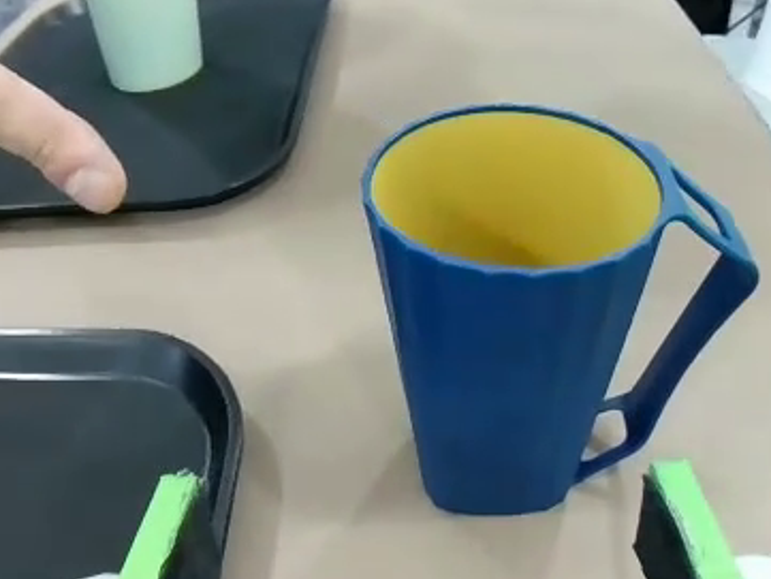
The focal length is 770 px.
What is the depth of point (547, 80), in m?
0.485
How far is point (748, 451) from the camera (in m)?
0.263
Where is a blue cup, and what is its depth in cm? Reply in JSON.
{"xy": [520, 218], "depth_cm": 23.6}
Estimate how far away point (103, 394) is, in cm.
28.2
